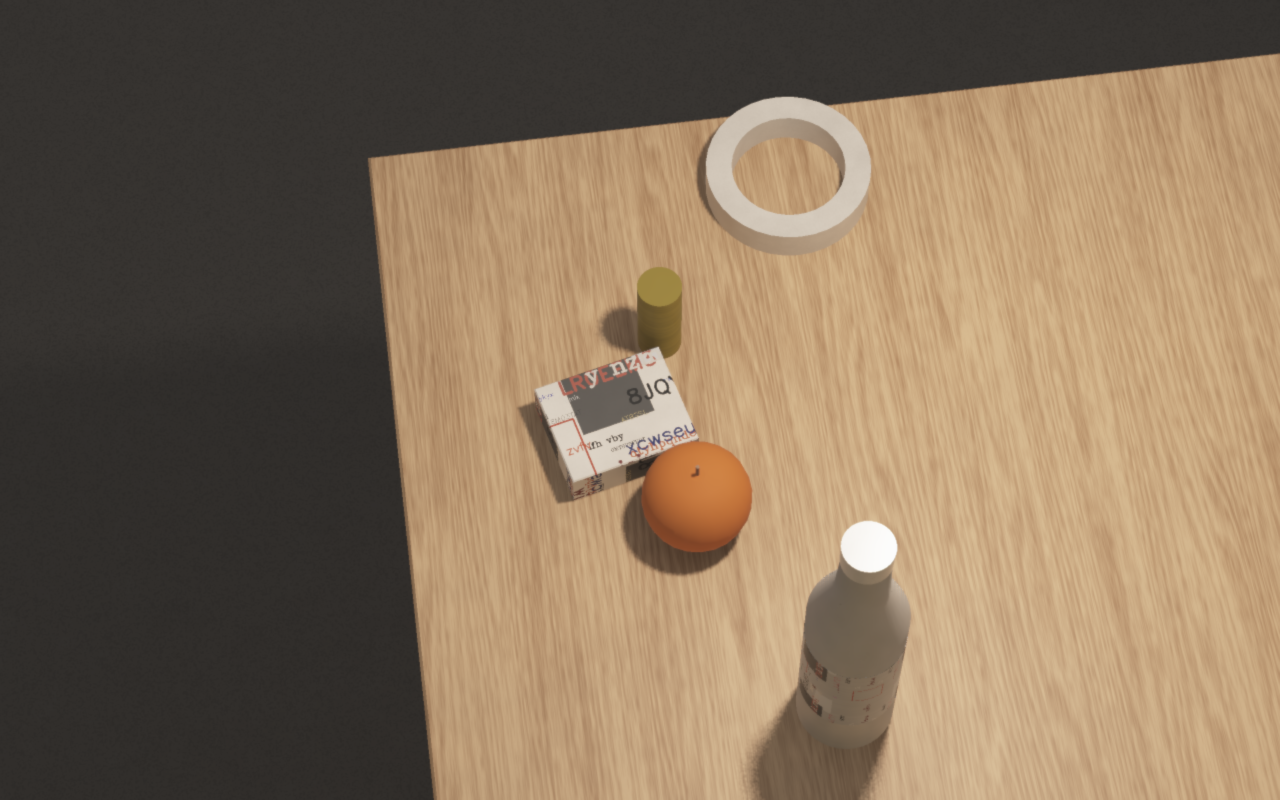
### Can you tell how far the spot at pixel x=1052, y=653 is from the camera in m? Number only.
1.76

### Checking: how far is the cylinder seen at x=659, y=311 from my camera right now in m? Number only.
1.80

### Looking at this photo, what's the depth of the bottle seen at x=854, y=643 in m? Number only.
1.60

